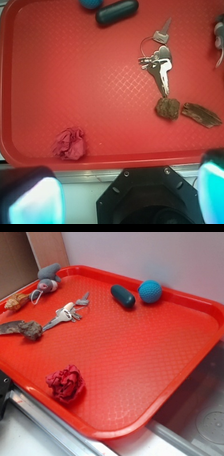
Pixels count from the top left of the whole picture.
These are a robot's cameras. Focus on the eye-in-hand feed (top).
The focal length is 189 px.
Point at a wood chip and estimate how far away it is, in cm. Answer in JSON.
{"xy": [201, 115], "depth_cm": 28.7}
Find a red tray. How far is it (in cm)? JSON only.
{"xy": [63, 75], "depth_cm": 30.7}
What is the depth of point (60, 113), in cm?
30.1
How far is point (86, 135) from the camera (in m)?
0.298
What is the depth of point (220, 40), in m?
0.280
